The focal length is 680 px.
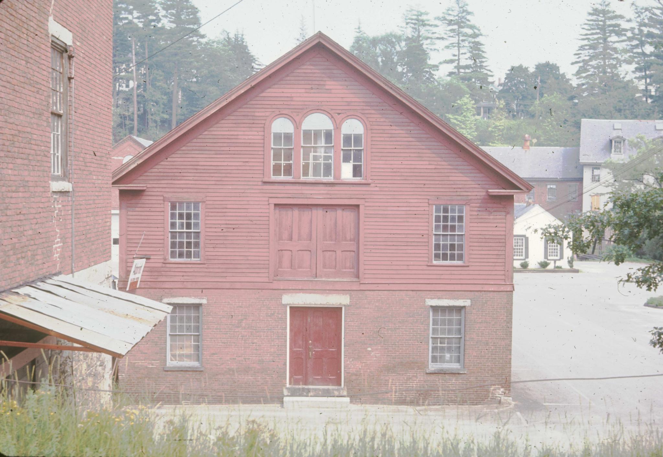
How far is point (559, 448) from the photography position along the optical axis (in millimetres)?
10398

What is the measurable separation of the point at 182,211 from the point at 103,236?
5253 millimetres

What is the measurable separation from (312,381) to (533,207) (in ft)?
129

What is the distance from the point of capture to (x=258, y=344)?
20266 millimetres

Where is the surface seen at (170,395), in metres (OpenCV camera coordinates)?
(-4.73, 4.90, 20.09)

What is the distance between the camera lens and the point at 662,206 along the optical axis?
14789mm

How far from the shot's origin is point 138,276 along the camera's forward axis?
19844 millimetres

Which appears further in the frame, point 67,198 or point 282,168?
point 282,168

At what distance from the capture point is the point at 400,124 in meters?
20.3

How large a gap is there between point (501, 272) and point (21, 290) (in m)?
14.1

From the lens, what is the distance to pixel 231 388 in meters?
20.2

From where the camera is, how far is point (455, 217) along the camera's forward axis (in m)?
20.5

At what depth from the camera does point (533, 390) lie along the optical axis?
2261cm

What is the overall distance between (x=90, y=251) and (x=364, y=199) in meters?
8.70

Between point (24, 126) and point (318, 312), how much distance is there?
1147cm

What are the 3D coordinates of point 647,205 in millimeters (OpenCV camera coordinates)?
(6995, -506, 15133)

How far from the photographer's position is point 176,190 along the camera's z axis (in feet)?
66.5

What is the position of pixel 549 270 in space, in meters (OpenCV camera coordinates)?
(17.85, 3.43, 55.84)

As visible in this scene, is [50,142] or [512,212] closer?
[50,142]

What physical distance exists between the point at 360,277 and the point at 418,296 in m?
1.82

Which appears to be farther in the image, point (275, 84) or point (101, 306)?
point (275, 84)
